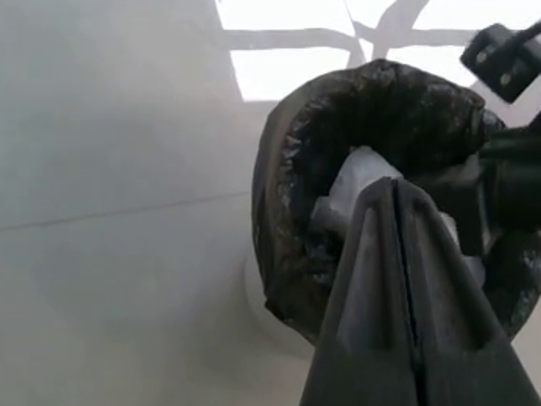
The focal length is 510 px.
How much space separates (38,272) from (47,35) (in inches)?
11.30

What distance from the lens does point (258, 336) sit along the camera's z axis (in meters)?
0.611

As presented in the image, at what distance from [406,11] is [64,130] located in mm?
523

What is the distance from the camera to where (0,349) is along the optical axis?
1.781 feet

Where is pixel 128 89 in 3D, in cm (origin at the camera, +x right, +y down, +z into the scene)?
(-17.1, -13.9, 66.4)

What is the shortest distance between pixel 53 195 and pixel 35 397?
210 mm

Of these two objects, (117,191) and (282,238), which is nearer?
(282,238)

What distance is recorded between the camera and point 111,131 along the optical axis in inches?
25.30

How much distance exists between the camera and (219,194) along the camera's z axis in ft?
2.148

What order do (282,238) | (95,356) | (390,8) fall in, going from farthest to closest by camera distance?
(390,8)
(95,356)
(282,238)

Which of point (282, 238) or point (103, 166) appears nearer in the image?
point (282, 238)

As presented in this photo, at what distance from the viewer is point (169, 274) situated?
0.608 metres

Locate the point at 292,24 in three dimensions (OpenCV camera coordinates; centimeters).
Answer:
(3.3, -25.8, 74.2)

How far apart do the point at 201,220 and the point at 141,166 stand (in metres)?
0.096

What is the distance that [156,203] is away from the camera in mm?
630

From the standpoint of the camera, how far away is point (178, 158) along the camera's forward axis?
0.654 m

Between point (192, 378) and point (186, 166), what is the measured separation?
0.252 metres

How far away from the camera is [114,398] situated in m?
0.550

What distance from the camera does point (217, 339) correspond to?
1.962 ft

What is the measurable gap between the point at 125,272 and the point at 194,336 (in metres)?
0.104

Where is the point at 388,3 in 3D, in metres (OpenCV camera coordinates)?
(0.186, -0.313, 0.786)

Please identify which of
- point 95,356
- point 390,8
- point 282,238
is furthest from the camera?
point 390,8

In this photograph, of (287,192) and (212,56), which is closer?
(287,192)
